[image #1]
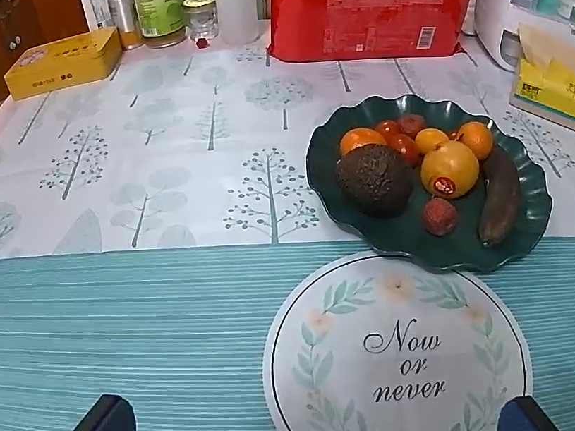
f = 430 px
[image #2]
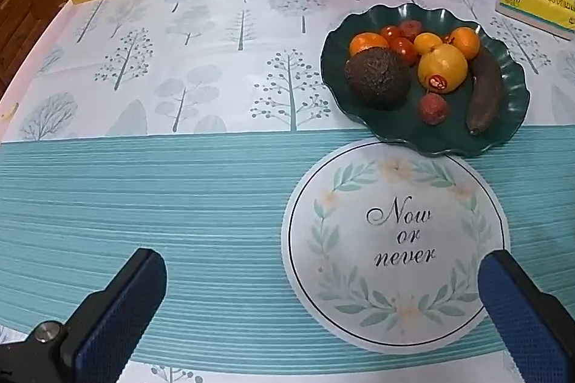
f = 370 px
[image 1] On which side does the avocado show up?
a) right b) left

a

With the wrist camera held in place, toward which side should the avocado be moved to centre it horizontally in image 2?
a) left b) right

a

